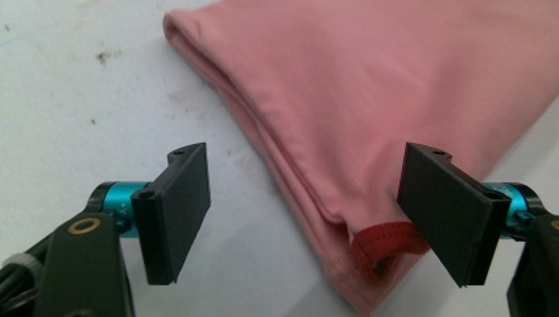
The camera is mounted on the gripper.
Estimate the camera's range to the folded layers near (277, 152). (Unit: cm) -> 11.0 centimeters.
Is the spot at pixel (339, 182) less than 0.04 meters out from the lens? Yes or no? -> No.
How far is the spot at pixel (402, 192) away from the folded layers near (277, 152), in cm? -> 4.6 centimeters.
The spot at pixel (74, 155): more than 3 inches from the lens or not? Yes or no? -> Yes.
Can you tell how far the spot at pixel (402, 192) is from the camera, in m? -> 0.095 meters.
